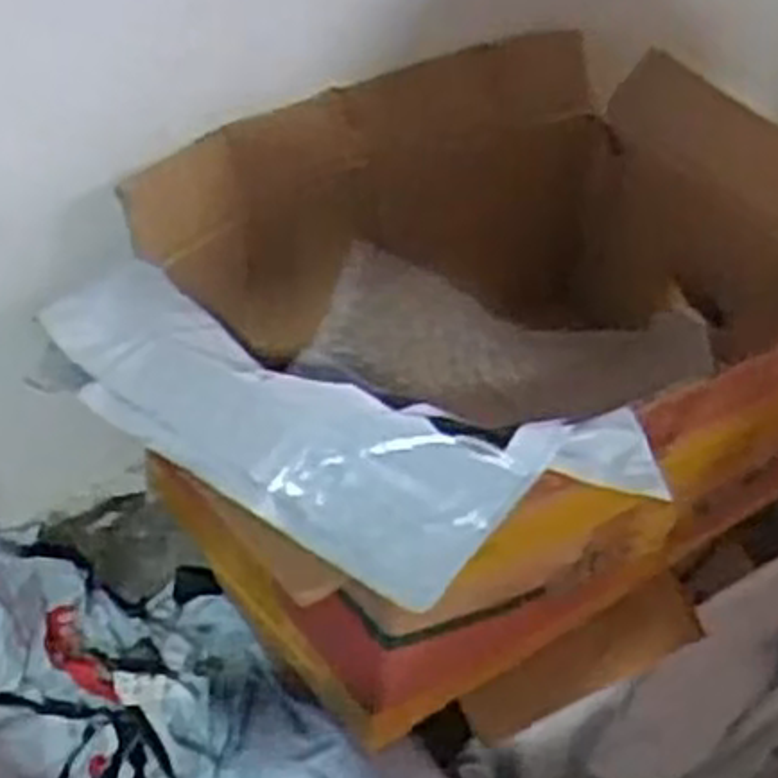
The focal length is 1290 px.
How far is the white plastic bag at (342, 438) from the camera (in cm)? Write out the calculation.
Edge pixels: (42, 310), (663, 498)
Actual span ≈ 34.7 cm
Span in pixels = √((663 − 42)² + (498 − 310)²) = 649 px
Depth = focal length × actual span ÷ span in pixels = 1290 × 34.7 ÷ 649 = 69.0 cm
